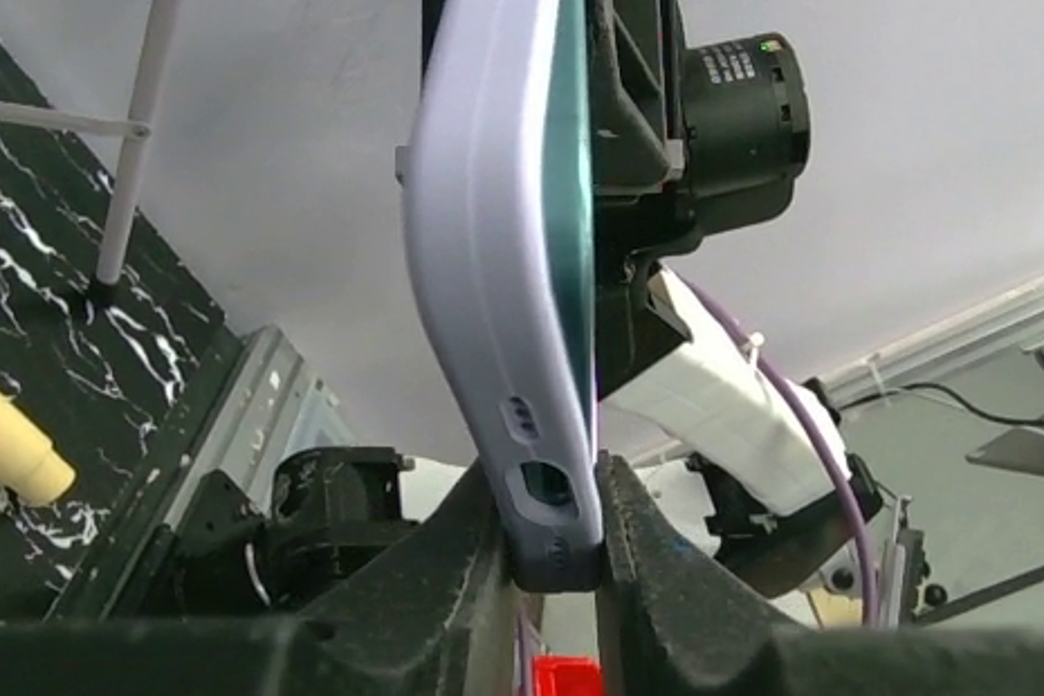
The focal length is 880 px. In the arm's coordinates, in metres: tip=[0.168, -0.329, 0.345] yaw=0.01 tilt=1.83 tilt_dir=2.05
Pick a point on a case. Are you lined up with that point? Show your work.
Case: pixel (501, 153)
Where the gripper would land if lowered vertically: left of the picture
Error right in the picture ≈ -0.053 m, ignoring height (the point only appears right of the landing spot because of the viewpoint)
Error up in the picture ≈ -0.058 m
Picture right, in the arm's axes = (cos(yaw), sin(yaw)) = (cos(0.01), sin(0.01)) = (1.000, 0.010)
Picture up, in the arm's axes = (-sin(yaw), cos(yaw)) = (-0.010, 1.000)
Move = error right × picture right + error up × picture up = -0.053 × (1.000, 0.010) + (-0.058) × (-0.010, 1.000) = (-0.052, -0.059) m
Target = tip + move = (0.168, -0.329) + (-0.052, -0.059) = (0.116, -0.388) m
Distance to move = √((-0.052)² + (-0.059)²) = 0.079 m
Lined up (within 0.02 m)? 0.079 ≥ 0.02, so no
